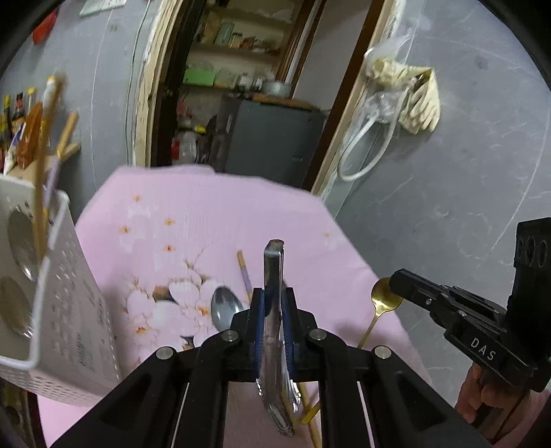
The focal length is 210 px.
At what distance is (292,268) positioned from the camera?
29.7cm

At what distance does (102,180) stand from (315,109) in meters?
1.084

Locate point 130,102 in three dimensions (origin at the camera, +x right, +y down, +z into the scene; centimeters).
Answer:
(-41.7, -40.6, 41.9)

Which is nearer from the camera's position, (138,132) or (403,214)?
(138,132)

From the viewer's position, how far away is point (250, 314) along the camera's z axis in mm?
95

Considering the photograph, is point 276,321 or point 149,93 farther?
point 149,93

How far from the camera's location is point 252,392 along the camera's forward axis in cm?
16.1

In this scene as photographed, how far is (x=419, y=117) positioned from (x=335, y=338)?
0.679 m

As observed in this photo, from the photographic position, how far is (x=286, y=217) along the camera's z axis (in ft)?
1.261

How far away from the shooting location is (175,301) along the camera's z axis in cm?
20.7

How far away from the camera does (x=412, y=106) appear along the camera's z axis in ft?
1.460

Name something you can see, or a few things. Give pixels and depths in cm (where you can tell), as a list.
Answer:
- chopstick [245, 272]: 26.6 cm
- white perforated utensil basket [69, 276]
- pink flowered cloth [193, 221]: 30.0 cm
- steel spoon [226, 308]: 20.4 cm
- flat steel utensil handle [274, 276]: 11.4 cm
- gold spoon [381, 302]: 15.4 cm

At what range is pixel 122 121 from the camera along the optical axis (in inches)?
17.54

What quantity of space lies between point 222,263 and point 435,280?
614mm

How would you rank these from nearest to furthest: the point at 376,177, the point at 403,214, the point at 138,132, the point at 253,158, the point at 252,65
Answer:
the point at 138,132 → the point at 403,214 → the point at 376,177 → the point at 253,158 → the point at 252,65

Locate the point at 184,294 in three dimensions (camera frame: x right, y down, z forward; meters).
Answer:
(-0.098, 0.060, 0.217)

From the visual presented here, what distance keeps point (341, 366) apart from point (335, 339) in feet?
0.051

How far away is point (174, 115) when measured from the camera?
3.687 ft
